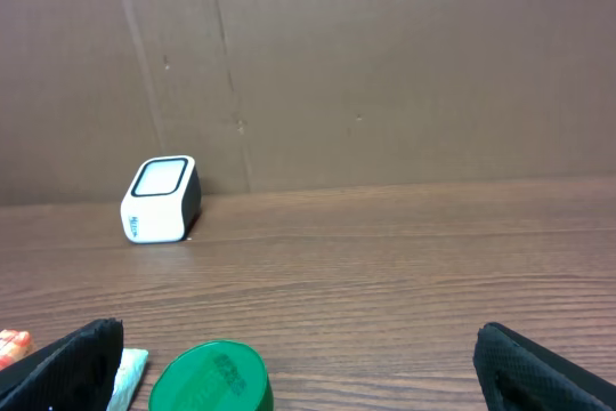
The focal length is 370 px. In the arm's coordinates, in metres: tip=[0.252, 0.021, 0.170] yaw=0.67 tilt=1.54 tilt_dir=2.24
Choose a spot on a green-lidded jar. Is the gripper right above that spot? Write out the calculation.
Green-lidded jar: at (213, 380)
Spot straight below the gripper: below the picture
Offset right in the picture ~ -0.060 m
Offset up in the picture ~ 0.071 m
Picture right, in the arm's axes = (cos(yaw), sin(yaw)) = (cos(0.67), sin(0.67)) = (0.784, 0.621)
Picture up, in the arm's axes = (-sin(yaw), cos(yaw)) = (-0.621, 0.784)
Move = offset right * picture right + offset up * picture up = -0.060 * (0.784, 0.621) + 0.071 * (-0.621, 0.784) = (-0.091, 0.018) m
Target = tip + move = (0.252, 0.021) + (-0.091, 0.018) = (0.161, 0.039) m
Distance to move = sqrt((-0.091)**2 + 0.018**2) = 0.093 m
Lined up (within 0.02 m)? 0.093 >= 0.02, so no
